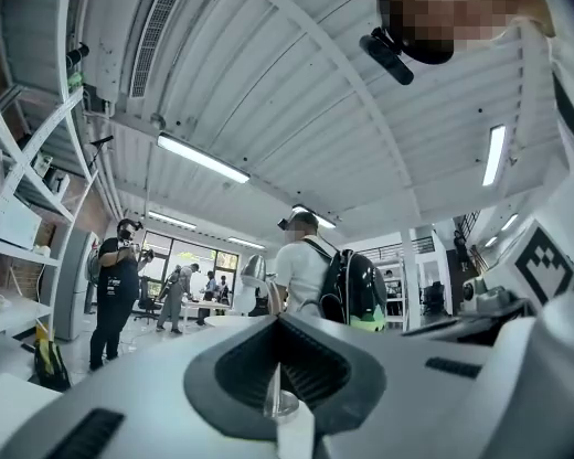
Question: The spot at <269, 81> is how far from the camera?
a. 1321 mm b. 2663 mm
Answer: a. 1321 mm

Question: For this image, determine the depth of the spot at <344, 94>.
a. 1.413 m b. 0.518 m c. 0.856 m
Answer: a. 1.413 m

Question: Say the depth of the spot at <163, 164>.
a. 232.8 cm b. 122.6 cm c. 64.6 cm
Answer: a. 232.8 cm

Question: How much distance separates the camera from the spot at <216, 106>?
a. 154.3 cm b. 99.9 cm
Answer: a. 154.3 cm

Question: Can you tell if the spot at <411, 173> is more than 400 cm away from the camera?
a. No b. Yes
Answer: a. No

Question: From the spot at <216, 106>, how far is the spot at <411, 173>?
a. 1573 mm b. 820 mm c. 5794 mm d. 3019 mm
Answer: d. 3019 mm

